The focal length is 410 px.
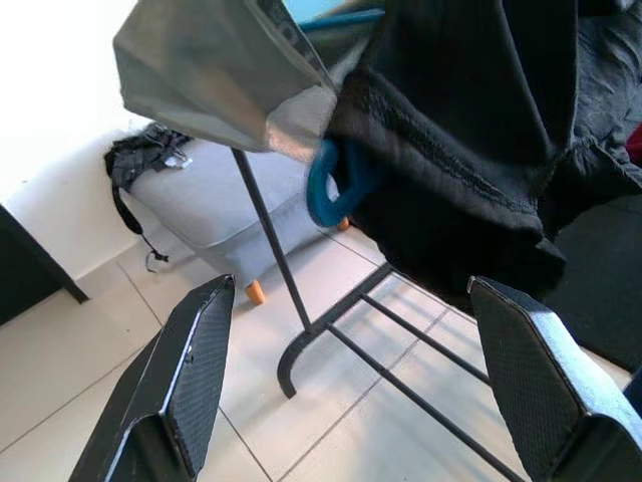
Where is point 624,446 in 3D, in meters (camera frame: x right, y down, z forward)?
(0.047, 0.033, 0.062)

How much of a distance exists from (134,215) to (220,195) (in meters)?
0.371

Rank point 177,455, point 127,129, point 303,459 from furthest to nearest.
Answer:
1. point 127,129
2. point 303,459
3. point 177,455

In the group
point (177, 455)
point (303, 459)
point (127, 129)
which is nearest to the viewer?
point (177, 455)

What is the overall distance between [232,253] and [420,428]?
516 millimetres

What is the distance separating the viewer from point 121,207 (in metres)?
1.071

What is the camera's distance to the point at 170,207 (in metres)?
0.924

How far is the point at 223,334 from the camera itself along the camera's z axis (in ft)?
0.312

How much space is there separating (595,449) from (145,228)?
121.1 cm

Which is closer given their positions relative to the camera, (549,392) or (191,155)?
(549,392)

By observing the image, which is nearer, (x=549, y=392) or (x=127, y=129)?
(x=549, y=392)

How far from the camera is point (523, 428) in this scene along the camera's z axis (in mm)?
81

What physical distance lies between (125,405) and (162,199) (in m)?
0.959

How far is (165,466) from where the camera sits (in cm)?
7.0

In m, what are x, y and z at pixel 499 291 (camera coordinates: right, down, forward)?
(0.042, 0.014, 0.093)

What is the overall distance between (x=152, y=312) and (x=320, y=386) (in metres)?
0.566

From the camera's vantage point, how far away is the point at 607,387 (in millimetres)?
68

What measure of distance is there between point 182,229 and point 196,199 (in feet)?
0.241

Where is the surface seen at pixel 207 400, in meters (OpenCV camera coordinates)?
(-0.023, 0.034, 0.081)

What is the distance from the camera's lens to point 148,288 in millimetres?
1238

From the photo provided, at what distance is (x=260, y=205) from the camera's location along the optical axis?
2.062 feet

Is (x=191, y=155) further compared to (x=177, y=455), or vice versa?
(x=191, y=155)

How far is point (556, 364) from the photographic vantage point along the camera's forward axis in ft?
0.236
